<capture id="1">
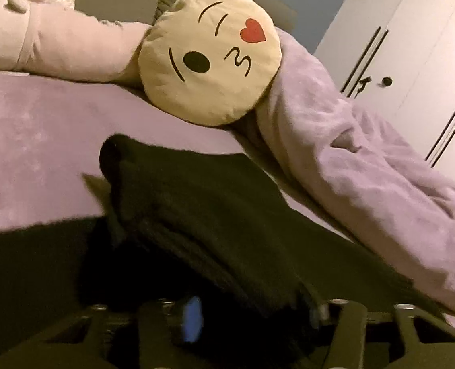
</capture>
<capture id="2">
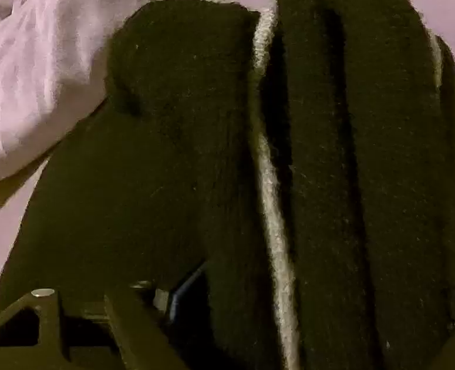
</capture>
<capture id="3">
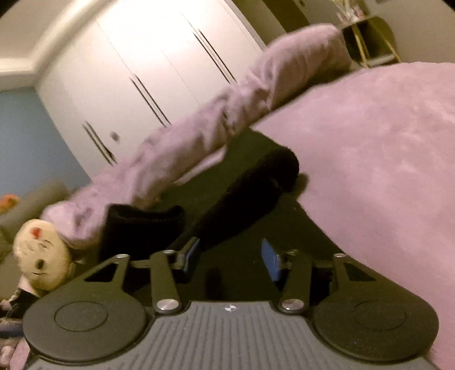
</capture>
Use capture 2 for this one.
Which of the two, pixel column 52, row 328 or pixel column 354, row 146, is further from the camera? pixel column 354, row 146
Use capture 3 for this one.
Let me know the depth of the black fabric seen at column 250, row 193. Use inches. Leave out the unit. 6.9
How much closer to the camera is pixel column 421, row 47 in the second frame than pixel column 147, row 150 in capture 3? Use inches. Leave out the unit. 29.8
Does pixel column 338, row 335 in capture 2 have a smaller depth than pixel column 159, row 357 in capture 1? no
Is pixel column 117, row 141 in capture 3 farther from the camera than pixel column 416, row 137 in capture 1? yes
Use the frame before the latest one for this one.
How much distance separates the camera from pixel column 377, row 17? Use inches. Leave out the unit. 4.6
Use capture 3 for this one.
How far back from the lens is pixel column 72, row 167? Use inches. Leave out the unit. 80.2
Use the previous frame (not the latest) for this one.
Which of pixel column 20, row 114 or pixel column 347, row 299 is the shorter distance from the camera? pixel column 347, row 299
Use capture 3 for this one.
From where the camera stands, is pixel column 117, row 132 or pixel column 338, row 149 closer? pixel column 338, row 149
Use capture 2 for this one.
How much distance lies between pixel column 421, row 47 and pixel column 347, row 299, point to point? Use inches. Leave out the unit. 3.0
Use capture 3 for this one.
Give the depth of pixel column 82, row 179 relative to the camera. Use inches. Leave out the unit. 83.3
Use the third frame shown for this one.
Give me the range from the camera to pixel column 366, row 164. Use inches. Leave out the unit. 5.8
